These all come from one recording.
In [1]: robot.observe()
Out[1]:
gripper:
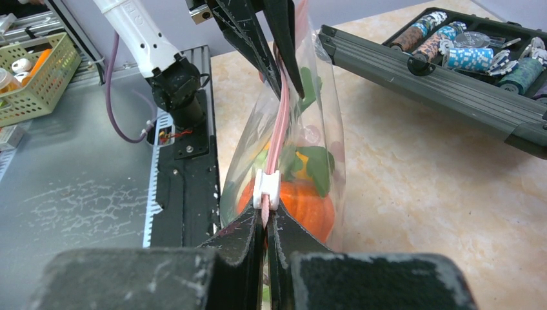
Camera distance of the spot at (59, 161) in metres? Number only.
0.595
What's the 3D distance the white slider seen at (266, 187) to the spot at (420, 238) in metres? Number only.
0.355
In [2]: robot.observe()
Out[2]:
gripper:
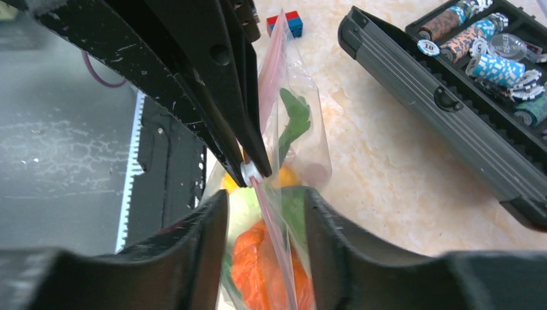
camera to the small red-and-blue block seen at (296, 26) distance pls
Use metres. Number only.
0.543
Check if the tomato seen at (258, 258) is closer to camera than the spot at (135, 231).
Yes.
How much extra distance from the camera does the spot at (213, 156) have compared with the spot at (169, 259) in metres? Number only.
0.411
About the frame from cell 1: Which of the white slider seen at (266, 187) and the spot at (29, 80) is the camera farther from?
spot at (29, 80)
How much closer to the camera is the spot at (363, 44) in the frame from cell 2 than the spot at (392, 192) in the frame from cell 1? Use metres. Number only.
0.088
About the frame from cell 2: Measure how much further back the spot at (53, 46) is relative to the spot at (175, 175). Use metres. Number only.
0.105
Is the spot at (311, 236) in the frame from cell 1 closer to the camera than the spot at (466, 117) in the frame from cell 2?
Yes.
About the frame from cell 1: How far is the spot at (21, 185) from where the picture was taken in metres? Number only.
0.567
